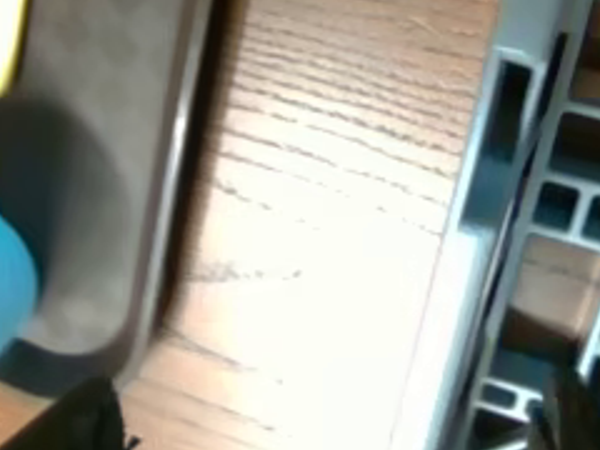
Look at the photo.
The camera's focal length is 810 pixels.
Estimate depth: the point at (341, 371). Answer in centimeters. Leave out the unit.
28.5

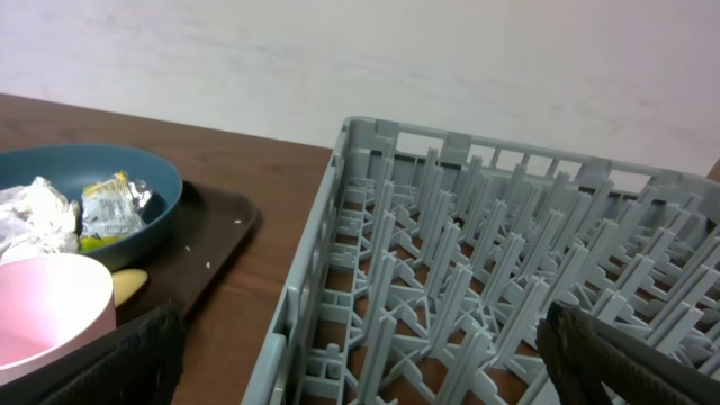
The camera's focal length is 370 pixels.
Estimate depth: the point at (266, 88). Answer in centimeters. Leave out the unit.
56.3

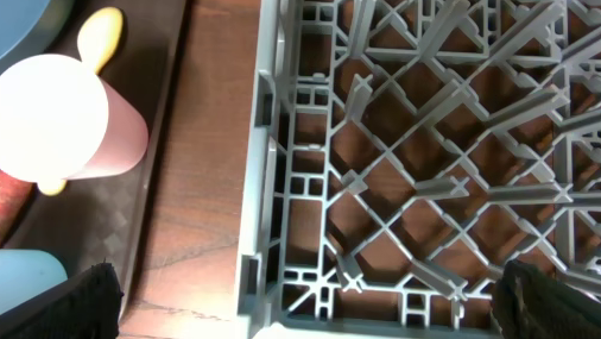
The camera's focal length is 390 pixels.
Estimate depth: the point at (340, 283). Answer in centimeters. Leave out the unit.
27.0

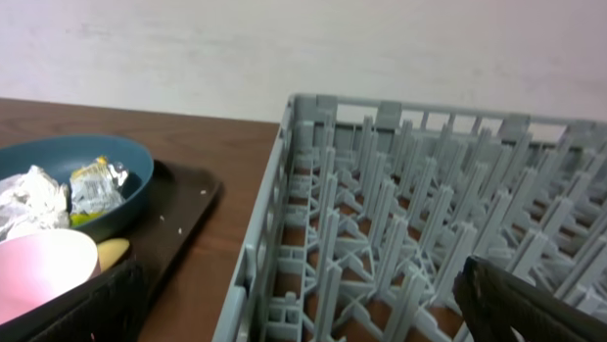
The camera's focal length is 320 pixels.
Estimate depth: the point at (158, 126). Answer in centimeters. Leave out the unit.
55.5

